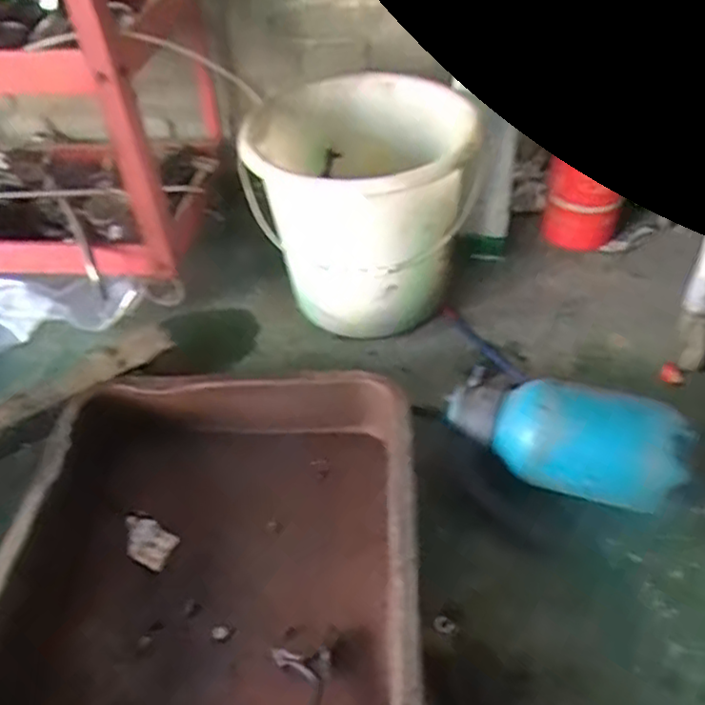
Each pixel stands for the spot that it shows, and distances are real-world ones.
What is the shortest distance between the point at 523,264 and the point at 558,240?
0.072 metres

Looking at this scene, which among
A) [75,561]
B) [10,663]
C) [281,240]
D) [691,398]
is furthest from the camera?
[281,240]

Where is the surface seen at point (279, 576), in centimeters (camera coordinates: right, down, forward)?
(-8.4, 25.8, 80.6)

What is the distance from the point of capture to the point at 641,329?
42.46 inches

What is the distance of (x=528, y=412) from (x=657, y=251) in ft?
1.880

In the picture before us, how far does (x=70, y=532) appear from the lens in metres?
0.817

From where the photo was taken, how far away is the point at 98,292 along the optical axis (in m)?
1.067

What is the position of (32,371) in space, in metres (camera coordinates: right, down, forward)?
(-0.495, 0.029, 1.085)

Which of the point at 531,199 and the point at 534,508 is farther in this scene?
the point at 531,199

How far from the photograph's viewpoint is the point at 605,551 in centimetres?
79.8

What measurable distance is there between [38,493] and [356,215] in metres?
0.520

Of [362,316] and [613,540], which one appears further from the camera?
[362,316]

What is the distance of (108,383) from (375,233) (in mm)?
402

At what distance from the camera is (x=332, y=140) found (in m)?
1.126

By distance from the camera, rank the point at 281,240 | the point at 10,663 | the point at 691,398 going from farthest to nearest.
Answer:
the point at 281,240
the point at 691,398
the point at 10,663

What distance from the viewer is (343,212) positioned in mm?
942

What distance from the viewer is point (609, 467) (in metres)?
0.804

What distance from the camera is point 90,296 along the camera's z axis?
107.7 centimetres

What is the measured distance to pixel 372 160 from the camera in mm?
1183

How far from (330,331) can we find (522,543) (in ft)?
1.494

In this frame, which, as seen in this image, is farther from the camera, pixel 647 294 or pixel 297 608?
pixel 647 294

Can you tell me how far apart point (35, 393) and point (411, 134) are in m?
0.712

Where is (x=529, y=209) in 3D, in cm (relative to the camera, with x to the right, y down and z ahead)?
(32.2, -26.2, 127.7)
